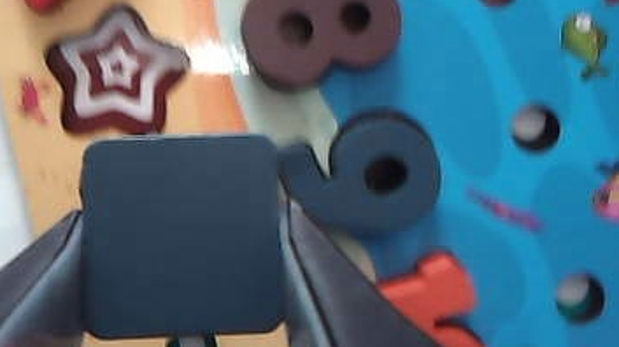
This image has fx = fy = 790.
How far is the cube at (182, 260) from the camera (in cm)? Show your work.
Physical size: about 3.1 cm
Edges: (179, 136), (185, 338)
Apparent size = sqrt((185 - 179)^2 + (338 - 136)^2) = 202 px
Distance from the camera = focal length * physical size / apparent size = 790 * 3.1 / 202 = 12.1 cm
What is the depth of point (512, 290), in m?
0.200
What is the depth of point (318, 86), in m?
0.197
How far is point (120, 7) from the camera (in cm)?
19.9
